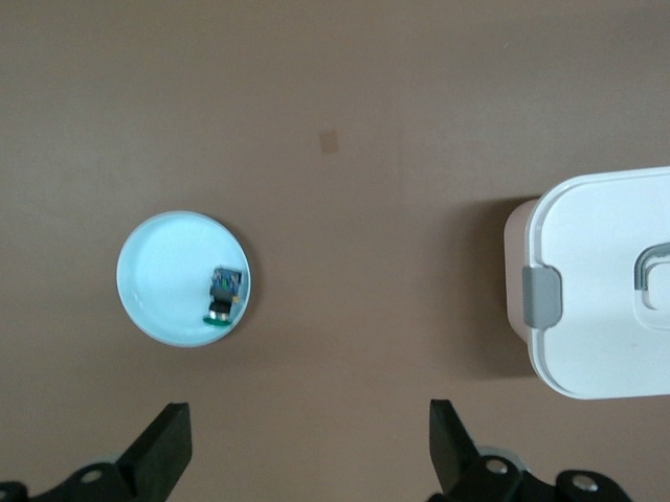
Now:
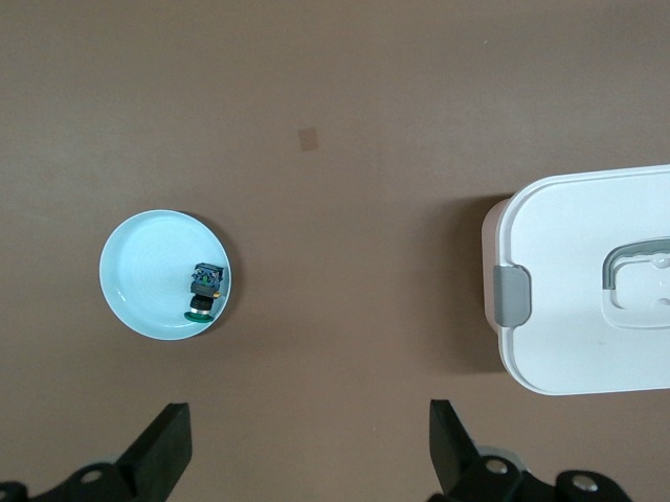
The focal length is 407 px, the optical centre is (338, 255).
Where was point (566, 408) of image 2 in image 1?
[590, 413]
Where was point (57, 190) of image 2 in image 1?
[74, 194]
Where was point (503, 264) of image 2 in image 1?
[532, 264]
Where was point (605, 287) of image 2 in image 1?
[637, 287]
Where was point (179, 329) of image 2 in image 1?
[197, 335]
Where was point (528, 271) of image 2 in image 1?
[558, 271]
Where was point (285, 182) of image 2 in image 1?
[305, 185]
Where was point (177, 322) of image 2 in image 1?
[195, 328]
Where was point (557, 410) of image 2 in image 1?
[580, 415]
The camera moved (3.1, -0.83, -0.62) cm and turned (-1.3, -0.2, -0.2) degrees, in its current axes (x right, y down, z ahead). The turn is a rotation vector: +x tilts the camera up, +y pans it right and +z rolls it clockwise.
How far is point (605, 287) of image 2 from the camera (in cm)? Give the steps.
In image 1: (637, 287)
Lens distortion: small
Corrected for the turn = (637, 287) rotated by (1.3, 0.2, 0.2) degrees = (639, 279)
Shift in x = 639 - 605 = 34 px
Pixels from centre = 639 - 338 = 301 px
Depth = (focal length · move right - pixels from centre · move ahead) / shift = (407 · 3.1 - 301 · (-0.62)) / 34 = (1261.7 - (-186.62)) / 34 = 1448.32 / 34 = 42.6 cm
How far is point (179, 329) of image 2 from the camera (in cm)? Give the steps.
In image 1: (197, 335)
Lens distortion: small
Corrected for the turn = (197, 335) rotated by (1.3, 0.2, 0.2) degrees = (199, 325)
Shift in x = 199 - 179 = 20 px
Pixels from centre = 199 - 338 = -139 px
Depth = (focal length · move right - pixels from centre · move ahead) / shift = (407 · 3.1 - (-139) · (-0.62)) / 20 = (1261.7 - 86.18) / 20 = 1175.52 / 20 = 58.8 cm
